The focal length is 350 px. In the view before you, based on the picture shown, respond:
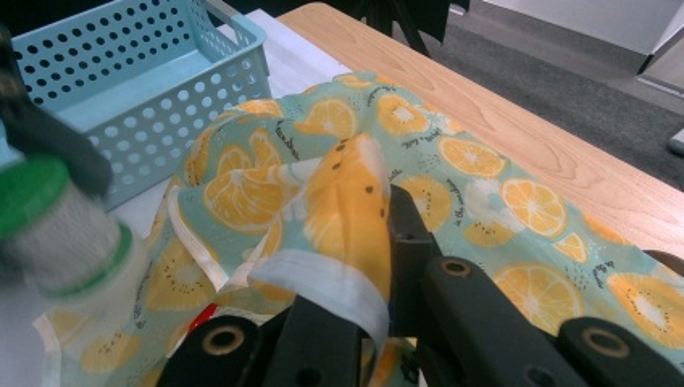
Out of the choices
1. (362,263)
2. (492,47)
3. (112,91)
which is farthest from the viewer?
(492,47)

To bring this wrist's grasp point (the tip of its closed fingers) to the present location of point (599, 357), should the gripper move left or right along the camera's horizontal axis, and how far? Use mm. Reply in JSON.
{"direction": "right", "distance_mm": 30}

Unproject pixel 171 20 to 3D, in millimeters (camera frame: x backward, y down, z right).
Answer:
(-418, -208, -204)

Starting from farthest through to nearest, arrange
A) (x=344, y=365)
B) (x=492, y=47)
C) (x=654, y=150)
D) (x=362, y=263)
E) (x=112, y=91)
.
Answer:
(x=492, y=47)
(x=654, y=150)
(x=112, y=91)
(x=362, y=263)
(x=344, y=365)

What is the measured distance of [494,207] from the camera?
9.52 inches

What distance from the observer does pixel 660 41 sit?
1220mm

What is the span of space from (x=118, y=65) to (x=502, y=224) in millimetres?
450

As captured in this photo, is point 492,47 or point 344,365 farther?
point 492,47

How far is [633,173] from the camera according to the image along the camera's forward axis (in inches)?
11.75

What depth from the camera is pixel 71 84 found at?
0.392 m

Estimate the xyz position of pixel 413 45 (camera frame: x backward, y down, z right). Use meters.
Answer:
(-1.364, -0.574, 0.283)

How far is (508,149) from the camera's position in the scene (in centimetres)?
32.8

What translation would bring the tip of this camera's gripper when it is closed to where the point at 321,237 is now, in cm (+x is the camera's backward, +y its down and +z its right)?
(3.5, 0.3, -1.3)

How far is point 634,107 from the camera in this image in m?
1.200

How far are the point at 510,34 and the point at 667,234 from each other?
153.9cm

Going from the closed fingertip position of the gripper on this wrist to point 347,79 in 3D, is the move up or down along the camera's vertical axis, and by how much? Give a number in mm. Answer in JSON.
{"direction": "up", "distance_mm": 107}

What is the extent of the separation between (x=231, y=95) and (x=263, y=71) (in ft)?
0.118

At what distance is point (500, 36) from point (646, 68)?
0.540m

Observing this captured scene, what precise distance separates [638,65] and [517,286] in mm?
1525

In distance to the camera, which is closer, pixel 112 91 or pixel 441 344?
pixel 441 344

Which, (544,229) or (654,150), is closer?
(544,229)

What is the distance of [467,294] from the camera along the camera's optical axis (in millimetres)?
64

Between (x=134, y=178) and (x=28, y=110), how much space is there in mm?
177

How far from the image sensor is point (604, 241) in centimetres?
23.6

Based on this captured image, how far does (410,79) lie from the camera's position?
0.408 meters

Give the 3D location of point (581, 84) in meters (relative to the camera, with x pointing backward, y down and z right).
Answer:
(-1.296, -0.404, 0.895)

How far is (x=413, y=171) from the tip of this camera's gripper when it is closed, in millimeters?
161
